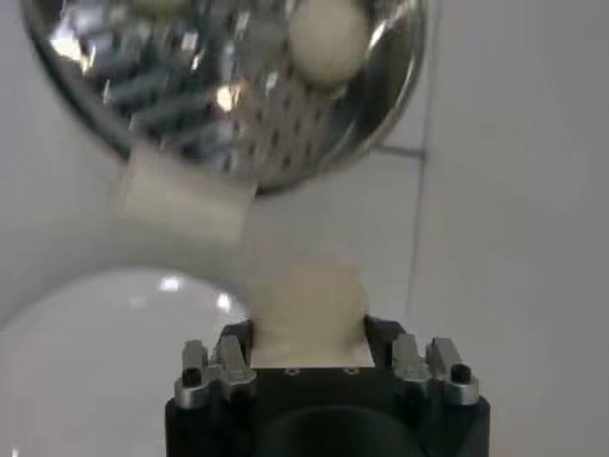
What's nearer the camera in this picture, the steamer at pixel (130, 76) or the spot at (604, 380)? steamer at pixel (130, 76)
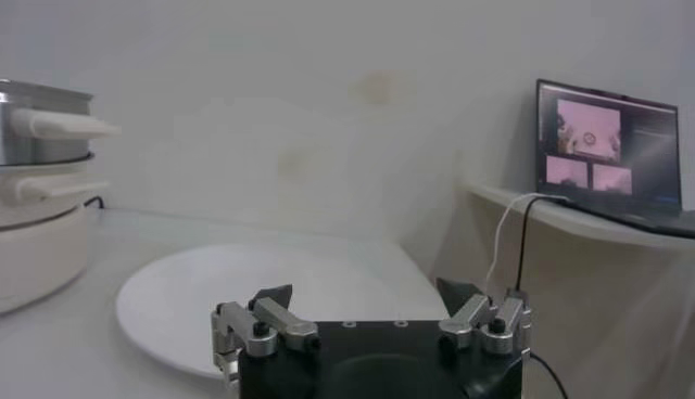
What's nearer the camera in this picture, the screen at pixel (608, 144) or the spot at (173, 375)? spot at (173, 375)
